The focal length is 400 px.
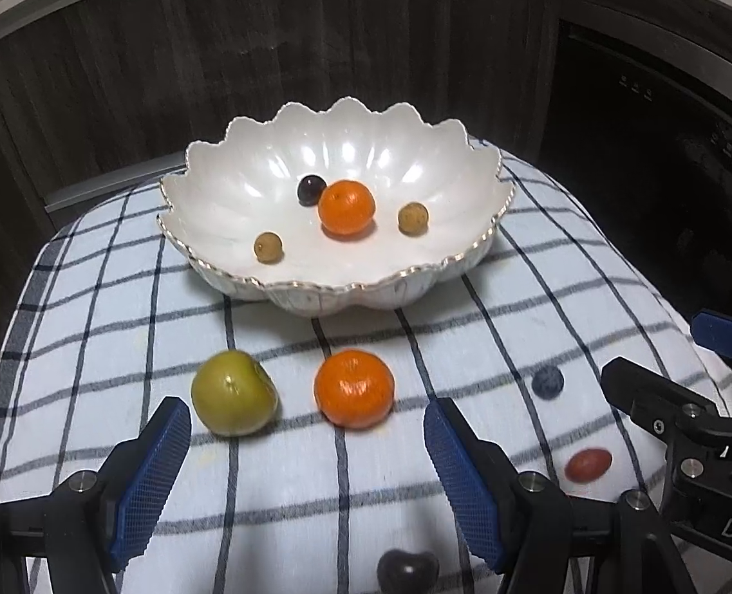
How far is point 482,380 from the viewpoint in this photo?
24.2cm

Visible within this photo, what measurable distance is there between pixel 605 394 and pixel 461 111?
68.4cm

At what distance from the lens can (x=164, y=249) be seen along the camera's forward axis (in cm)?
32.3

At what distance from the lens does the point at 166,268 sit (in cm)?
30.7

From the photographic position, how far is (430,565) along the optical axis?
0.149 m

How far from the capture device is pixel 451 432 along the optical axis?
0.319ft

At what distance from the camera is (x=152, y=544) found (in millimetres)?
159

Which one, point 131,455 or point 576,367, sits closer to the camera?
point 131,455

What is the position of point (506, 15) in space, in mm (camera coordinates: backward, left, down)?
(-554, -279, -506)

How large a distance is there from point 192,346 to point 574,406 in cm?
26.1

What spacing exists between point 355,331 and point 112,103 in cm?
54.0

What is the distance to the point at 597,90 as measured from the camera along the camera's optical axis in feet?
1.763

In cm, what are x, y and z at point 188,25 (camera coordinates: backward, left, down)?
(-43.3, 24.1, -40.1)

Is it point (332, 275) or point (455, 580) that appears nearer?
point (455, 580)

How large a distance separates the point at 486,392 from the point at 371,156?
27.1 centimetres

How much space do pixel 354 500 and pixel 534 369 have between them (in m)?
0.143

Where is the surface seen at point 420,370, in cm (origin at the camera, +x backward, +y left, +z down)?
(-24.8, -3.5, 4.6)

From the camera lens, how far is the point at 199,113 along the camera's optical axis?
0.542m

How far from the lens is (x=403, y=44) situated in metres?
0.560

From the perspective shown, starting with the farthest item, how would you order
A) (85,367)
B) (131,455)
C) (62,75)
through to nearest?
(62,75) > (85,367) > (131,455)

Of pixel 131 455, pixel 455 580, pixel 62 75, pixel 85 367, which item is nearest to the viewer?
pixel 131 455

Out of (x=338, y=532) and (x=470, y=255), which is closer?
(x=338, y=532)

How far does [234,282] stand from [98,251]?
21.1cm
